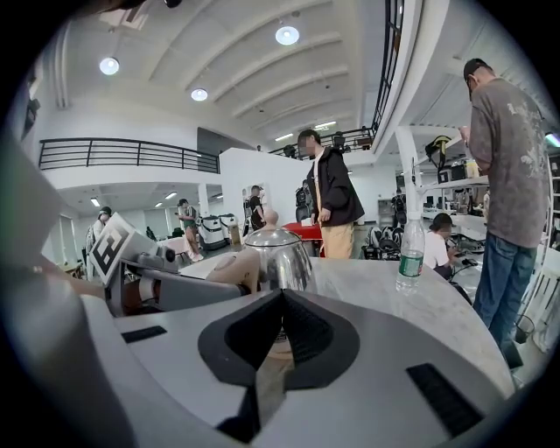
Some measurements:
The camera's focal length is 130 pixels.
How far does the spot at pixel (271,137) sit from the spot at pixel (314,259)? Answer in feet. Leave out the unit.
28.7
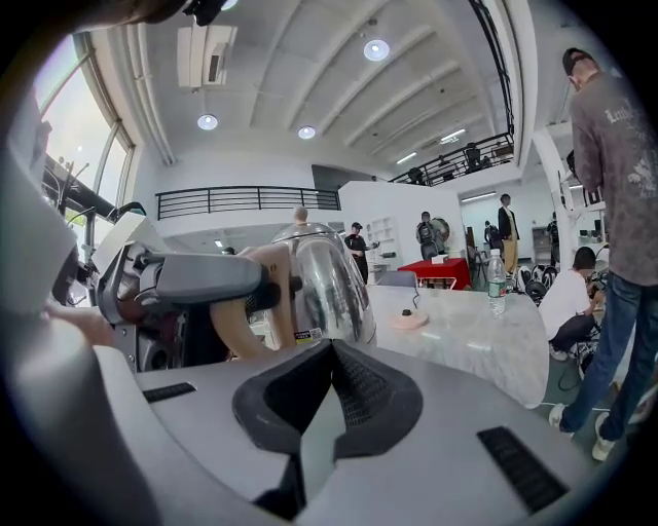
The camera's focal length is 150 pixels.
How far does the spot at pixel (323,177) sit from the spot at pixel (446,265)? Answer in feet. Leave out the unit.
18.9
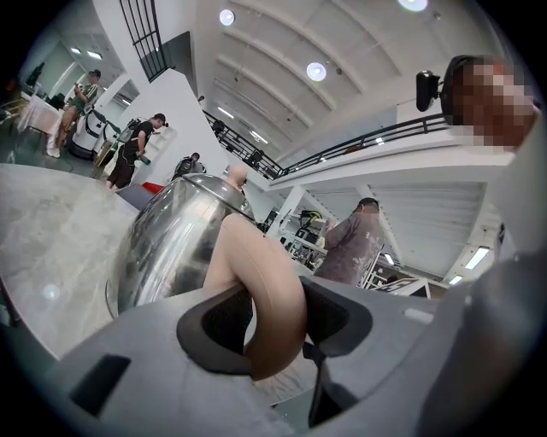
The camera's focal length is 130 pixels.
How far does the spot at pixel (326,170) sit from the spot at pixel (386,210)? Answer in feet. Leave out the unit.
5.3
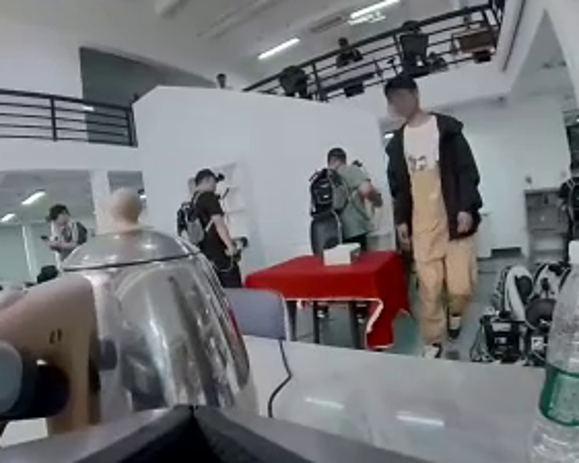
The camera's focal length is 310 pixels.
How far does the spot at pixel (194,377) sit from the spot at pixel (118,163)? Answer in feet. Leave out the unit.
17.1
